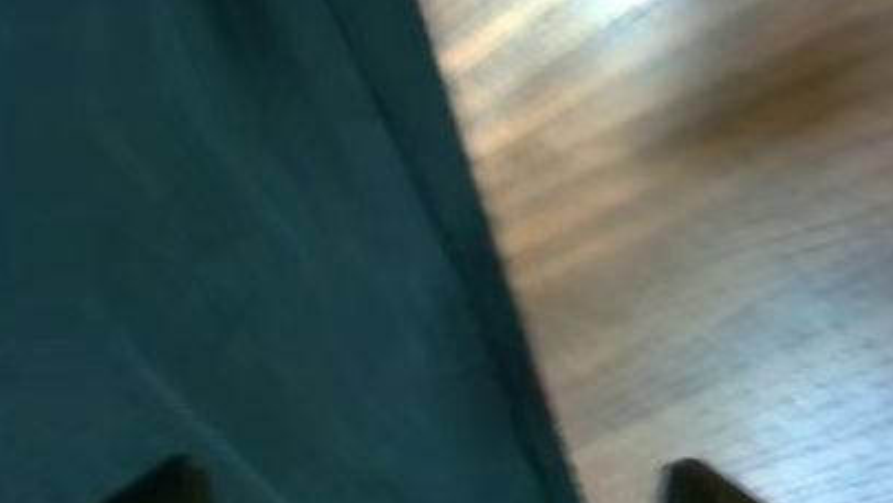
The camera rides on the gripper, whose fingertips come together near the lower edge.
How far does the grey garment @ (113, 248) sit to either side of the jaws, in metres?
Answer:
0.092 metres left
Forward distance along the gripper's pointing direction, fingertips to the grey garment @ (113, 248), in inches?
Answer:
~4.4 inches
